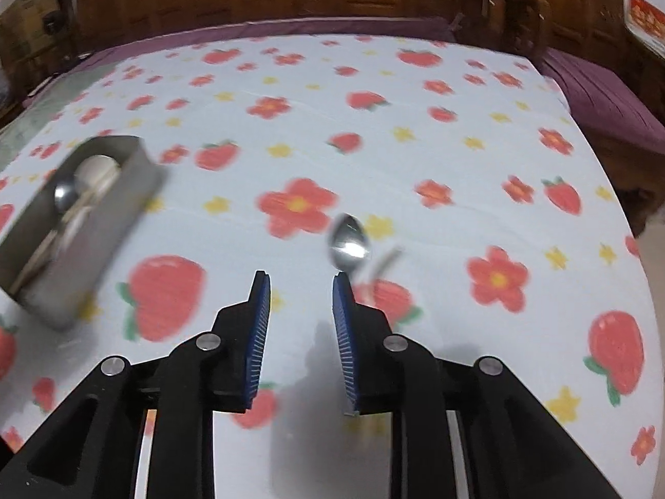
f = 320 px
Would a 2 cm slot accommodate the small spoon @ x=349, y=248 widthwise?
no
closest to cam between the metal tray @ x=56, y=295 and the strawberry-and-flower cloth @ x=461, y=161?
the metal tray
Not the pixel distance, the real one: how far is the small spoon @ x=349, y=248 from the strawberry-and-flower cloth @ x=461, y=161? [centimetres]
approx. 16.1 cm
